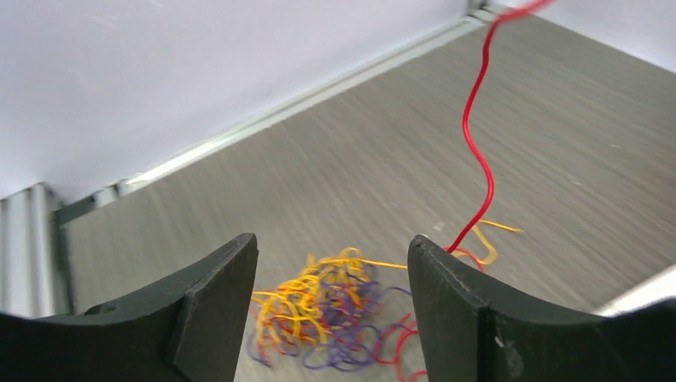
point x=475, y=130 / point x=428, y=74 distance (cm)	12
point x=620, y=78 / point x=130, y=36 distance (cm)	59
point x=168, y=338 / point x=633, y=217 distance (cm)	40
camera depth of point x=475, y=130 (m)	0.43
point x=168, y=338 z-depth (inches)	3
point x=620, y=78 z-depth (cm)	45
